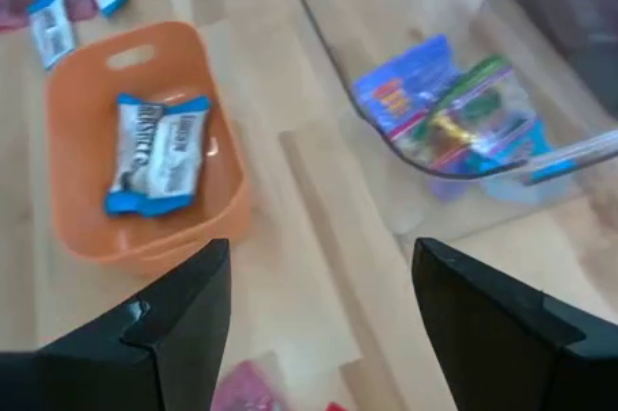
For alignment with the red packet at (247, 408), is a left correction of the hand required? (Y/N)
Answer:
Y
How far above or below the gripper's pointing line does the red packet at (247, 408) sit in the in-hand camera? (Unit: centimeters)
Answer:
down 13.2 centimetres
What is the depth gap between the gripper fingertips and the red packet at (247, 408), along the approach direction only? (Unit: centimeters)
Answer:
7.7 centimetres
